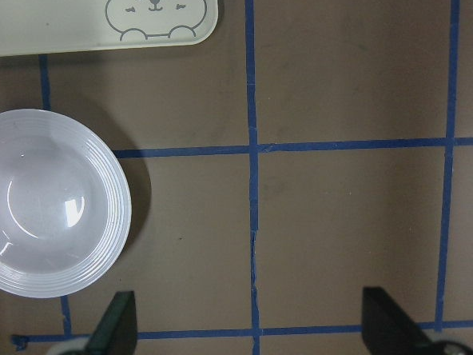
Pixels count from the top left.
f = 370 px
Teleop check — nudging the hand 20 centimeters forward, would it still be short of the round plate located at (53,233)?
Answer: yep
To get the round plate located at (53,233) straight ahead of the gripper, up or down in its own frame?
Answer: down
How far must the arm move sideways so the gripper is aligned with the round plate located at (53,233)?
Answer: left: 21.8 centimeters
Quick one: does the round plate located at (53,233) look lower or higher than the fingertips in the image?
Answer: higher
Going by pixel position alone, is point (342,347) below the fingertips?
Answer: yep
